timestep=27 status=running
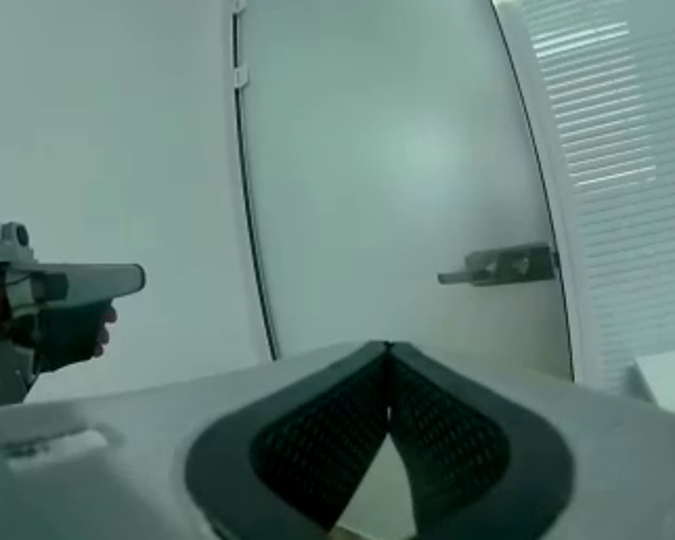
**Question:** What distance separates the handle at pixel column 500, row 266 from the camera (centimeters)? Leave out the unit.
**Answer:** 55.2

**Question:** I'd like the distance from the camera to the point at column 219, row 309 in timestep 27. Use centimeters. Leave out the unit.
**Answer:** 110.4

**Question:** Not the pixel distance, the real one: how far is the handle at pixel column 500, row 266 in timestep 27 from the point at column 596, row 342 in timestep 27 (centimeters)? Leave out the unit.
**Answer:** 28.2

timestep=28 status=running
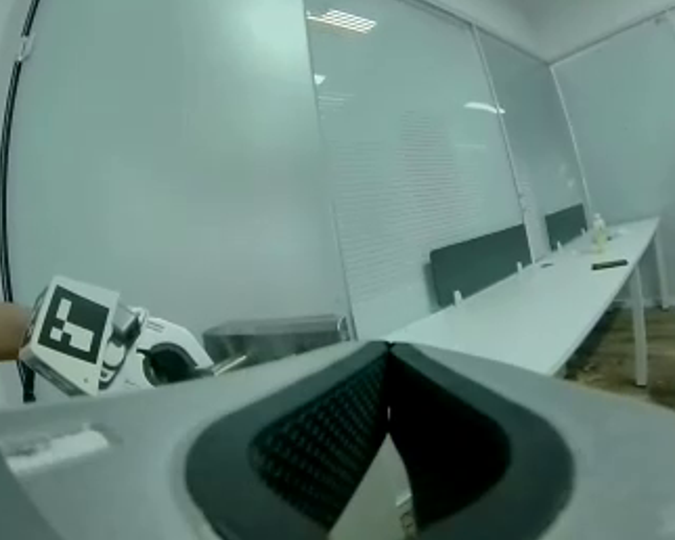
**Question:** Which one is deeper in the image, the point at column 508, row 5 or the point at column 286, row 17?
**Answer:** point at column 508, row 5

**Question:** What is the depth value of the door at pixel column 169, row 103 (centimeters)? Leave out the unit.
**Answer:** 76.6

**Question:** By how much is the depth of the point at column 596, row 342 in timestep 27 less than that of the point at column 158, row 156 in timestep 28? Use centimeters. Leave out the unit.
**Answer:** 22.8

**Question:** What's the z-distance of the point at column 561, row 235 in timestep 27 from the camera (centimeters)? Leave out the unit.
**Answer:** 52.9

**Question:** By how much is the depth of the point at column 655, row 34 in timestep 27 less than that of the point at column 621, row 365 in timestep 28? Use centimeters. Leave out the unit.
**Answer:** 111.1

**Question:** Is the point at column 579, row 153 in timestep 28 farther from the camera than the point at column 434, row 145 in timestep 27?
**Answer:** yes

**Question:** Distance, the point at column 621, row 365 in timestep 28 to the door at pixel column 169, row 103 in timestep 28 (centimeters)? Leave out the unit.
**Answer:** 241.5

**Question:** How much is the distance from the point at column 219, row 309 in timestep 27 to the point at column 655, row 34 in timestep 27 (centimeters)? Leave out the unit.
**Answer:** 141.7

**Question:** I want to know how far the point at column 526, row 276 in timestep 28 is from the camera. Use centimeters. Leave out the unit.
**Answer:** 133.3

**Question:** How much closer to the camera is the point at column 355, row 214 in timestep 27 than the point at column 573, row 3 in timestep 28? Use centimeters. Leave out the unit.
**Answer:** 71.2

